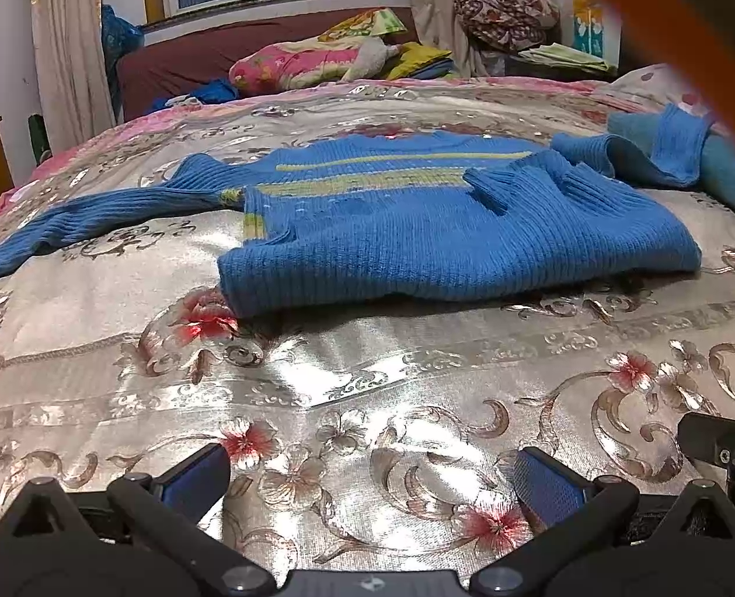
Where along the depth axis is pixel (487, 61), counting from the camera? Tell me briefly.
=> 75.7 inches.
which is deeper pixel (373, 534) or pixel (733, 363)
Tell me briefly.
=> Pixel (733, 363) is farther.
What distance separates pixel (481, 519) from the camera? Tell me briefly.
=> About 5.1 inches from the camera.
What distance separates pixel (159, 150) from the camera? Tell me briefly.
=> The camera is 22.8 inches from pixel (159, 150).
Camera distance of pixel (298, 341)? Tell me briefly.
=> Pixel (298, 341) sits about 8.4 inches away.
